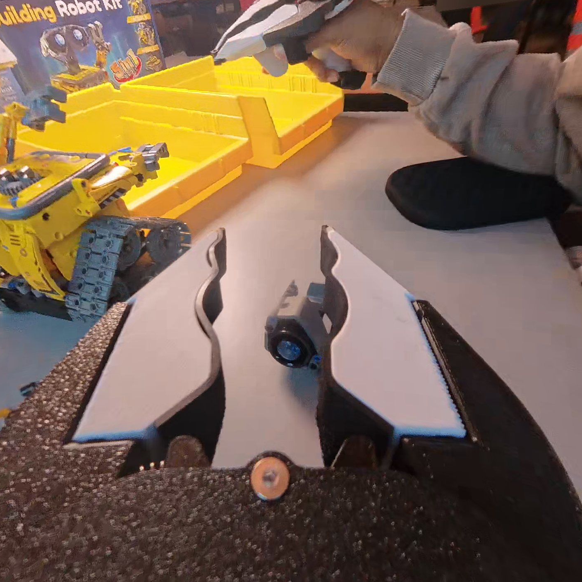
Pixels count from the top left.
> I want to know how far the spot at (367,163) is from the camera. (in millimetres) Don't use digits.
four hundred seventy millimetres
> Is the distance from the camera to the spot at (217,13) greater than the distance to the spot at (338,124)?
yes
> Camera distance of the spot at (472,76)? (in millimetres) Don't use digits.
three hundred twenty-nine millimetres
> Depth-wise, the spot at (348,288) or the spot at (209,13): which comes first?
the spot at (348,288)
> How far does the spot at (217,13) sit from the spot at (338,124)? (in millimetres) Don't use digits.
two thousand five hundred one millimetres
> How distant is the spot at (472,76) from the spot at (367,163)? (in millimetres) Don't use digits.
one hundred sixty-three millimetres
